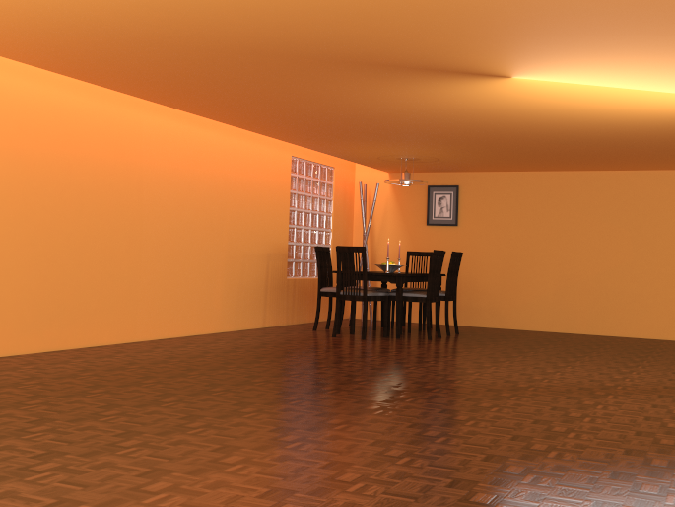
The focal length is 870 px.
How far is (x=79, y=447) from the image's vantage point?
299cm

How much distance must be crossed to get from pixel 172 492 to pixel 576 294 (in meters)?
7.46

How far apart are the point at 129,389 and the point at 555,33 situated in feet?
8.59

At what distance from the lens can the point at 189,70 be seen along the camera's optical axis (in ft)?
16.0

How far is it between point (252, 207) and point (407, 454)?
525 centimetres

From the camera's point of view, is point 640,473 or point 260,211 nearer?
point 640,473

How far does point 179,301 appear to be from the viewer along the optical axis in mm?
7097

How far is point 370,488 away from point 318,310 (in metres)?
5.66

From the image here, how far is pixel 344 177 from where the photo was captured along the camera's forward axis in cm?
1008

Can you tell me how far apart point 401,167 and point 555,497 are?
7.11 m

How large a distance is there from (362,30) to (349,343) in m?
3.67

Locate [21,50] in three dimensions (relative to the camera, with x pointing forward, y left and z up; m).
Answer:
(4.53, 1.67, 1.07)

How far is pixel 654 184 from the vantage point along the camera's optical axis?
9.02m

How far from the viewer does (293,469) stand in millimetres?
2826

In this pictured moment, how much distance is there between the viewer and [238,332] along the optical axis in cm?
774

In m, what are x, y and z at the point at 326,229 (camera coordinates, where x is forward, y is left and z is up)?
(9.69, 0.12, 0.27)

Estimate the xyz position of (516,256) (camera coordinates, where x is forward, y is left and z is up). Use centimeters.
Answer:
(957, -194, -3)

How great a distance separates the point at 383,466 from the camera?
292 centimetres

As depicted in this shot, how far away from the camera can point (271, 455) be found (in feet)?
9.86

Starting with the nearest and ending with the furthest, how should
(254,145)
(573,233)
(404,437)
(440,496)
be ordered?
1. (440,496)
2. (404,437)
3. (254,145)
4. (573,233)

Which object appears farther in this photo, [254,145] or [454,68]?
[254,145]

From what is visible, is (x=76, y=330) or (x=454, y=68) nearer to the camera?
(x=454, y=68)

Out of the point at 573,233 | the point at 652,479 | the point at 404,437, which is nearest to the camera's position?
the point at 652,479
